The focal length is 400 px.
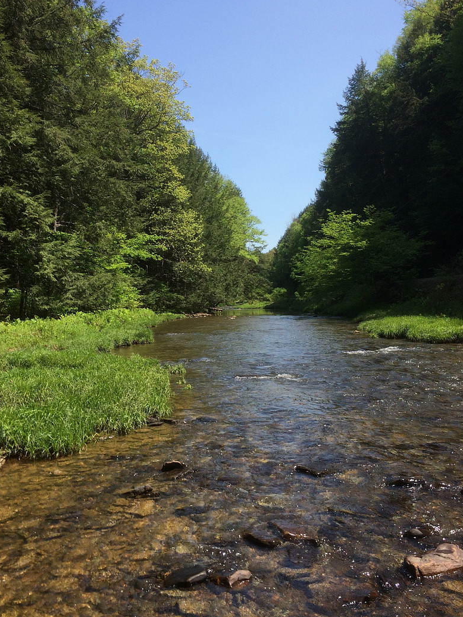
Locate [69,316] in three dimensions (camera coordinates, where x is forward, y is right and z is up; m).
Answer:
(19.31, -7.95, -0.39)

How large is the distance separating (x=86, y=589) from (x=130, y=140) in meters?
25.9

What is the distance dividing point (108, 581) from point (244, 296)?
6476 cm

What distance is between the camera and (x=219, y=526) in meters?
4.13

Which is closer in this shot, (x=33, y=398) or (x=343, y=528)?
(x=343, y=528)

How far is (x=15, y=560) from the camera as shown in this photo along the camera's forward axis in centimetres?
353

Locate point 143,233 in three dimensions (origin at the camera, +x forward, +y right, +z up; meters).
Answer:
(31.46, -7.03, 6.02)

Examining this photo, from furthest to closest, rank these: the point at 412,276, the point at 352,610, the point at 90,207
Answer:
the point at 412,276 > the point at 90,207 > the point at 352,610

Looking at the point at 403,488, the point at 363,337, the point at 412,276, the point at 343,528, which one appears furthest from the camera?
the point at 412,276

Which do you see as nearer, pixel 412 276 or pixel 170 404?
pixel 170 404

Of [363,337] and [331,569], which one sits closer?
[331,569]

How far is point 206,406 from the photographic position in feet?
27.9

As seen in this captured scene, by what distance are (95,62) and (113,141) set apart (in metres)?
4.24

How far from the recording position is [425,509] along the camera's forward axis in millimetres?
4358

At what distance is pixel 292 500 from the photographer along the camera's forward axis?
462 cm

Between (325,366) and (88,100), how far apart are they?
19400 millimetres

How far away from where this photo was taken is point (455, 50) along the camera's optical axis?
2797cm

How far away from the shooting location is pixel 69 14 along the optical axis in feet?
63.3

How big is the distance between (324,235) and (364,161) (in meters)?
9.54

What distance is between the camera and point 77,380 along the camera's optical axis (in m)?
8.83

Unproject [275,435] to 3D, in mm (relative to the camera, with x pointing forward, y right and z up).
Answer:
(6756, 734, -2140)

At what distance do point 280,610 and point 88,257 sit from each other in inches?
919

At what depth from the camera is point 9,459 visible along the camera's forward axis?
582 centimetres
